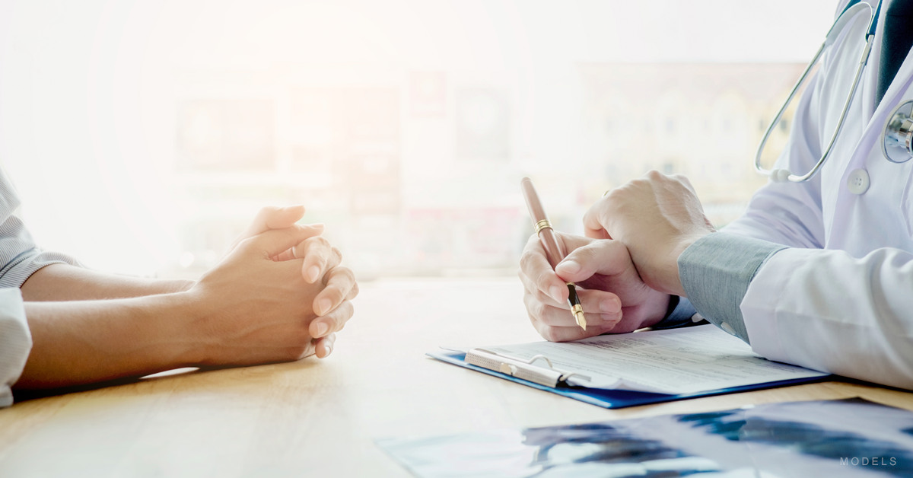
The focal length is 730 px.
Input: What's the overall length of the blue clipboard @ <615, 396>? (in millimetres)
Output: 261 millimetres.
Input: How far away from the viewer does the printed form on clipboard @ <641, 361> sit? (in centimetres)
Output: It's roughly 56.1 centimetres from the lens.
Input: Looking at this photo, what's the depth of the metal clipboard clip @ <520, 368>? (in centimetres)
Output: 52.8 centimetres, roughly.
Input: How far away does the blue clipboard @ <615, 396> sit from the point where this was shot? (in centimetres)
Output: Roughly 47.3 centimetres from the viewpoint.
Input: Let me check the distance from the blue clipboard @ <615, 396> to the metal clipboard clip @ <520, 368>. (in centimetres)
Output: Around 7.9 centimetres.
